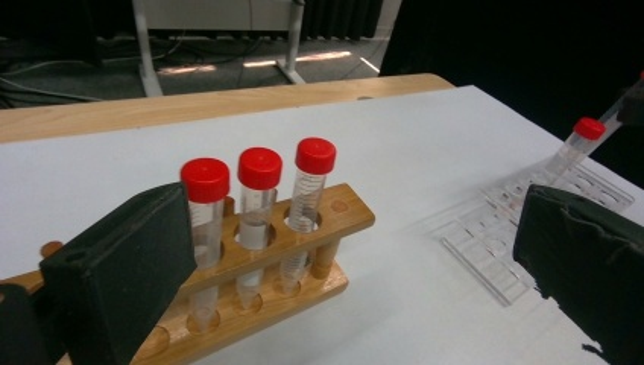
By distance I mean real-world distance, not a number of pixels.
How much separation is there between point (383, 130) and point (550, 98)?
850 millimetres

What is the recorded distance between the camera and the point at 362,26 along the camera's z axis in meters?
2.519

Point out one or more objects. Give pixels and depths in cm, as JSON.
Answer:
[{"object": "light wooden tube rack", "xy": [303, 251], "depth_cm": 18.8}]

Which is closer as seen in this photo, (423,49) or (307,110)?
(307,110)

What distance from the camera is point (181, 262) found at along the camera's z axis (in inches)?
3.11

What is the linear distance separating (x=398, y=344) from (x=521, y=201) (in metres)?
0.158

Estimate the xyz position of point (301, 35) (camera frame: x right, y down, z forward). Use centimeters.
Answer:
(-14.7, -104.9, 233.6)

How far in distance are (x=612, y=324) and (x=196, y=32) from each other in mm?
2297

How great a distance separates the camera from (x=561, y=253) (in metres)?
0.071

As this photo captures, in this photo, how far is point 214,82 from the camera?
5.564 feet

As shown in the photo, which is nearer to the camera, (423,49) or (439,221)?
(439,221)

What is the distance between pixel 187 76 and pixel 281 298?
1715mm

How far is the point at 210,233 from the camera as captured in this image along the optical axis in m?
0.157

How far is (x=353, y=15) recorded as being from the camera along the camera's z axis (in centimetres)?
244.0

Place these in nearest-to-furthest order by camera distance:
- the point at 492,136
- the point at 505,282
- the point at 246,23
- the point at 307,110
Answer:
the point at 505,282 → the point at 307,110 → the point at 492,136 → the point at 246,23

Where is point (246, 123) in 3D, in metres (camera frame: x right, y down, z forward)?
(-0.092, -0.073, 0.405)

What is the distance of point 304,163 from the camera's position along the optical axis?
169mm

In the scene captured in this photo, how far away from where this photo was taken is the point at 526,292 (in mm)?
296
